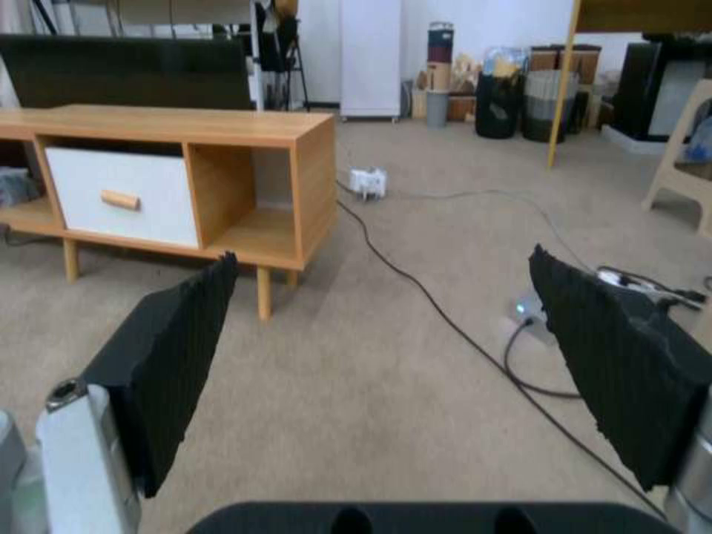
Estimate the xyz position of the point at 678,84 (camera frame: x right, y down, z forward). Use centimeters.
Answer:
(208.6, -88.9, 234.0)

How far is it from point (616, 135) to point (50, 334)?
3.336m

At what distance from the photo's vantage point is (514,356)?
2.945ft

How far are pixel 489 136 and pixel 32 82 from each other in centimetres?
269.8

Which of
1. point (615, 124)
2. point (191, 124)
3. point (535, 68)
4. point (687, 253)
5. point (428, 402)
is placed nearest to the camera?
point (428, 402)

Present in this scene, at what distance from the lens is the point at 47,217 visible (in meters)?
1.124

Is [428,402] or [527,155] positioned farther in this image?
[527,155]

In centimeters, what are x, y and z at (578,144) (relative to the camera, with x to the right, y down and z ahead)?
(163.0, -67.1, 264.0)

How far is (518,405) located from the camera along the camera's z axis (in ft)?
2.562

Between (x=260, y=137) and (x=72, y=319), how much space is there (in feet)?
2.282

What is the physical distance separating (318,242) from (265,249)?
0.142 meters

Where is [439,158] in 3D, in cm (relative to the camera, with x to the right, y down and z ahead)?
(53.6, -52.9, 235.1)

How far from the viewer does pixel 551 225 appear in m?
1.520

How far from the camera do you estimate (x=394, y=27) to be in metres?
3.077

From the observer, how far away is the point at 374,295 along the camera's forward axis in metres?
1.120

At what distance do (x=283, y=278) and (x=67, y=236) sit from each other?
0.639 metres

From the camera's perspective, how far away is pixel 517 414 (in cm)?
76.0

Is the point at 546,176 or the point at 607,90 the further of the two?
the point at 607,90

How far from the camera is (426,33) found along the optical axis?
350.9 cm

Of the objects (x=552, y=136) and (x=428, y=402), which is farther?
(x=552, y=136)

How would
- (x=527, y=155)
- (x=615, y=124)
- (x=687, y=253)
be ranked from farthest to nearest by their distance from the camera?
(x=615, y=124), (x=527, y=155), (x=687, y=253)

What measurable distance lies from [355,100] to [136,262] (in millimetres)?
2469

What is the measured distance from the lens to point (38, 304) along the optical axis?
1.082 m
